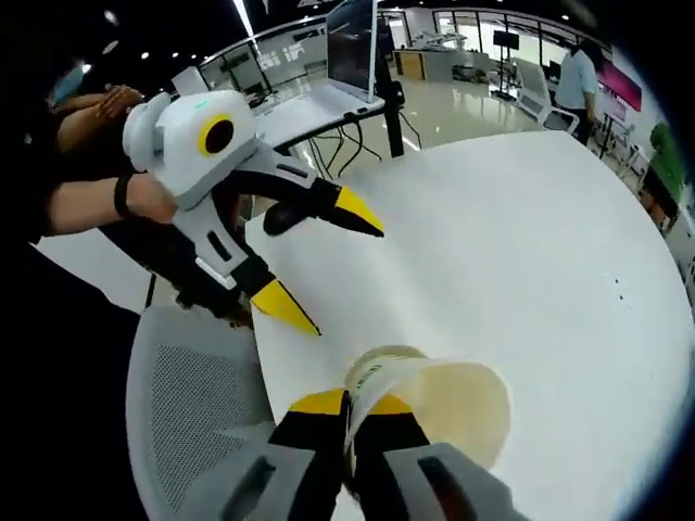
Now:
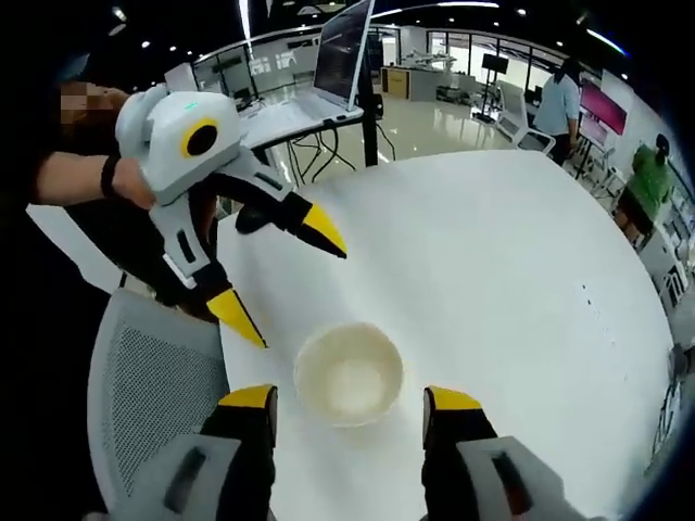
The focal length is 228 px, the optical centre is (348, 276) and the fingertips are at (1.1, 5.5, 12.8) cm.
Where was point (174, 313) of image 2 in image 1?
[207, 324]
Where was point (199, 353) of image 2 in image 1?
[234, 360]
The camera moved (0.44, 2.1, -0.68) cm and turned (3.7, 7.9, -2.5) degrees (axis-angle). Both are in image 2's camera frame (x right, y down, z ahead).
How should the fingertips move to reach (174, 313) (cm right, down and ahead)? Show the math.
Same point in image 1: (207, 324)
Lens distortion: too large to triangulate
Depth: about 23.7 cm
Right of the camera: about -23.4 cm
Down from the camera: about 4.9 cm
From the fingertips = (right, down, depth) - fingertips = (-23.4, 4.9, 23.7) - (1.1, 5.5, 12.8) = (-24.5, -0.6, 10.9) cm
Is that point where the fingertips would close? no
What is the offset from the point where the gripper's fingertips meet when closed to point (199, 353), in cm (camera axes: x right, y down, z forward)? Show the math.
Same point in image 1: (234, 360)
Lens distortion: too large to triangulate
Depth: about 25.5 cm
Right of the camera: about -20.9 cm
Down from the camera: about 10.7 cm
From the fingertips = (right, down, depth) - fingertips = (-20.9, 10.7, 25.5) - (1.1, 5.5, 12.8) = (-22.0, 5.2, 12.7) cm
Is that point where the fingertips would close? no
